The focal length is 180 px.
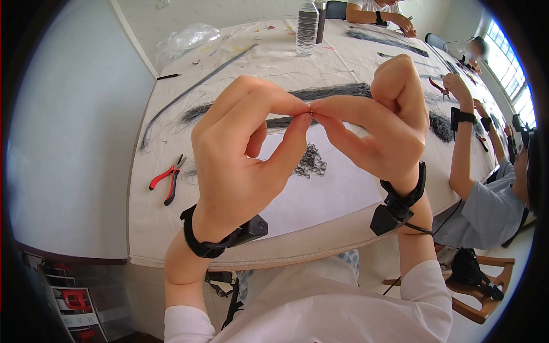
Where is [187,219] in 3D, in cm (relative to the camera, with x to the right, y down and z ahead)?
(-9.4, 5.1, 16.9)

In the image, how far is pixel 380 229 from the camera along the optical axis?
6.39 inches

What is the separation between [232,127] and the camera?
94 millimetres

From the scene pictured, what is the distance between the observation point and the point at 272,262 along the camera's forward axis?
11.29 inches

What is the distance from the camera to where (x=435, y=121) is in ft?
1.19

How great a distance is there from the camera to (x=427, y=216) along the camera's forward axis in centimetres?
20.1

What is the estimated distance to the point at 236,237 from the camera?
7.68 inches

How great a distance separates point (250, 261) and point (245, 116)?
0.905 ft

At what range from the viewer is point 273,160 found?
0.12 m

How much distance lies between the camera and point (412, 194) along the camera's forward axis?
0.16 meters

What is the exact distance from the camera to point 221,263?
28.7 centimetres

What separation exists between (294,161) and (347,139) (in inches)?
1.81

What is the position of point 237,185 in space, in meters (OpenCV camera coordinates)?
(-0.023, 0.008, 0.110)

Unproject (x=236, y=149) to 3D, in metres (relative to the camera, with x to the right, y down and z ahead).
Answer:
(-0.022, -0.013, 0.099)

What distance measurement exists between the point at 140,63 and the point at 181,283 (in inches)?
82.28
